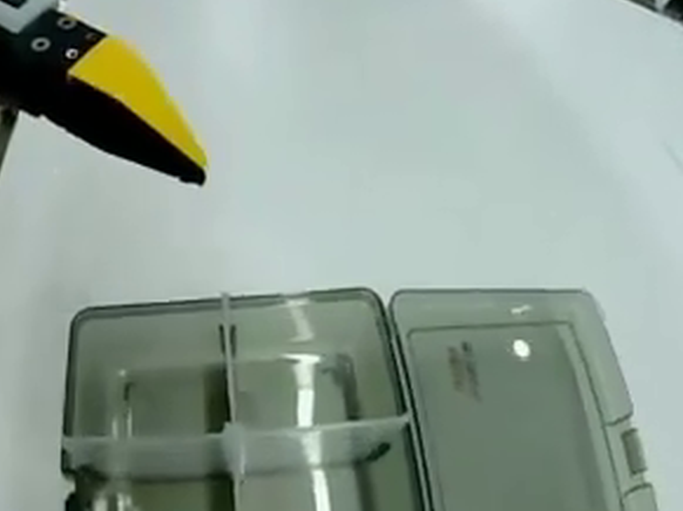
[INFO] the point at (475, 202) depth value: 0.298 m
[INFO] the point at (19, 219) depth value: 0.242 m
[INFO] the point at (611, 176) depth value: 0.351 m
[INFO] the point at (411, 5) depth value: 0.476 m
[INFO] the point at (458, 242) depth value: 0.276 m
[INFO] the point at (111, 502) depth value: 0.161 m
